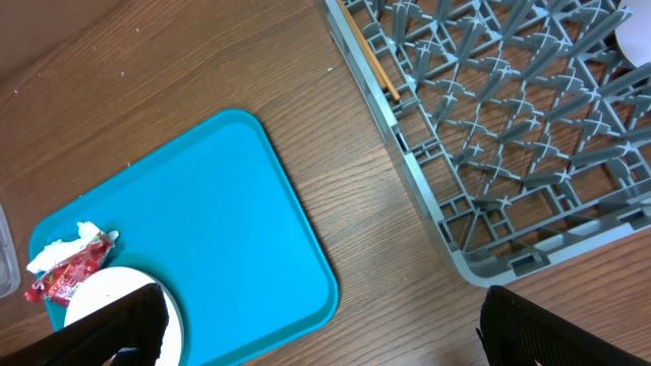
depth to pixel [34, 200]: 52 centimetres
depth to pixel [469, 270]: 28 centimetres
depth to pixel [485, 46]: 37 centimetres
depth to pixel [403, 236]: 40 centimetres
depth to pixel [607, 136]: 35 centimetres
depth to pixel [56, 238]: 50 centimetres
